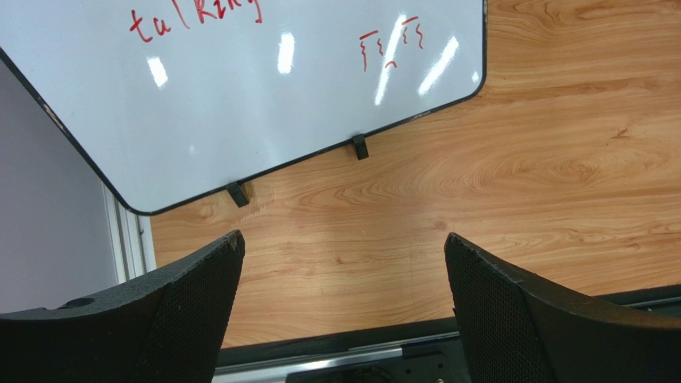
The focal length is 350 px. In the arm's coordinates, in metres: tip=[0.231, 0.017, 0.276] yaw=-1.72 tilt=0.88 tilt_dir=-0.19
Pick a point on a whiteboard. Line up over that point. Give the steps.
Whiteboard: pixel (194, 91)
Spot straight below the gripper: (333, 210)
Error right in the image ≈ -0.129 m
Error up in the image ≈ 0.112 m
Image right, in the arm's axes = (cos(yaw), sin(yaw)) = (cos(-1.72), sin(-1.72)) = (-0.149, -0.989)
Image up, in the arm's axes = (-sin(yaw), cos(yaw)) = (0.989, -0.149)
Move = error right × image right + error up × image up = -0.129 × (-0.149, -0.989) + 0.112 × (0.989, -0.149) = (0.130, 0.111) m
New position = tip + move = (0.231, 0.017) + (0.130, 0.111) = (0.361, 0.128) m
Length of the move = √(0.130² + 0.111²) = 0.171 m
Lined up before the move (within 0.02 m)? 0.171 ≥ 0.02, so no
